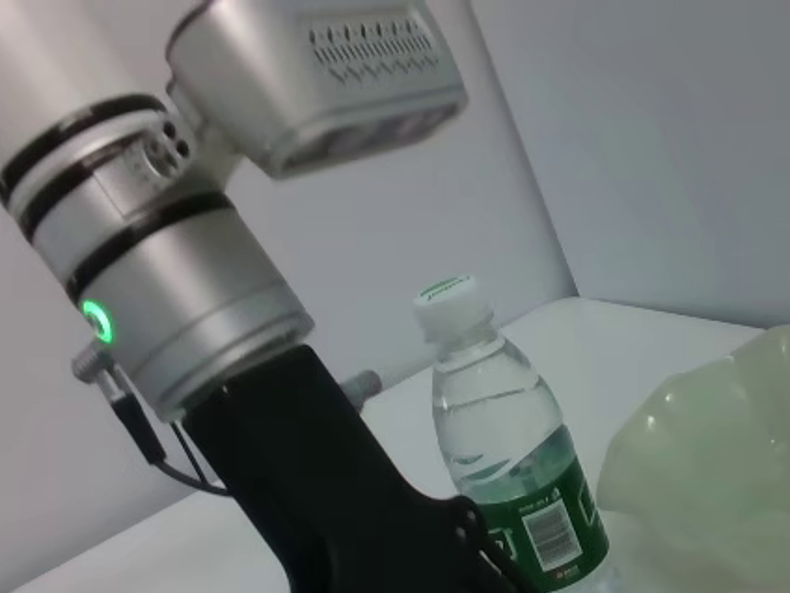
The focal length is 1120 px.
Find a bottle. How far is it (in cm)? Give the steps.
Location: (505, 439)
Edges: (453, 477), (568, 433)
Size in the image = √((568 − 453)² + (477 − 433)²) = 123 px
Actual size ≈ 5.7 cm
Distance from the camera = focal length × actual size / size in the image = 1120 × 5.7 / 123 = 51.9 cm
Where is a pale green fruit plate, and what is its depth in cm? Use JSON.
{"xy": [708, 465], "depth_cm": 61.1}
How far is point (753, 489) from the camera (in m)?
0.602
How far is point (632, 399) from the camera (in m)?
0.775
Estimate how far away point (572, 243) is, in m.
0.974
